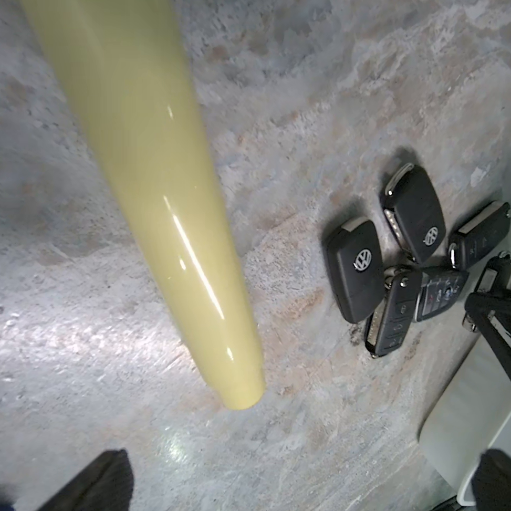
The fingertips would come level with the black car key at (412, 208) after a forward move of 14.0 cm.
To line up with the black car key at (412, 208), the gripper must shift right.
